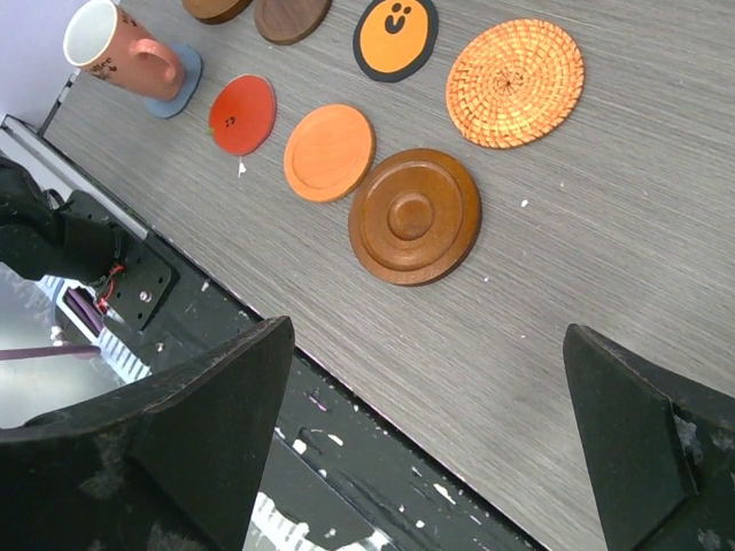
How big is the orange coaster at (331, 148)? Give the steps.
Real span ≈ 9.0 cm
Opposite edges: (306, 199), (352, 106)
Apparent span = √((352 − 306)² + (199 − 106)²) = 104 px
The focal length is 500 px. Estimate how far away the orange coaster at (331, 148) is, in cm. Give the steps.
Distance = focal length × real span ÷ apparent span = 500 × 9.0 ÷ 104 = 43.3 cm
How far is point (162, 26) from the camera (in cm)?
56.0
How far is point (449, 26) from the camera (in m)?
0.416
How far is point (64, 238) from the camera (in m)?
0.441
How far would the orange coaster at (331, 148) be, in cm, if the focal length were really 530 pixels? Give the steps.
Distance = focal length × real span ÷ apparent span = 530 × 9.0 ÷ 104 = 45.9 cm
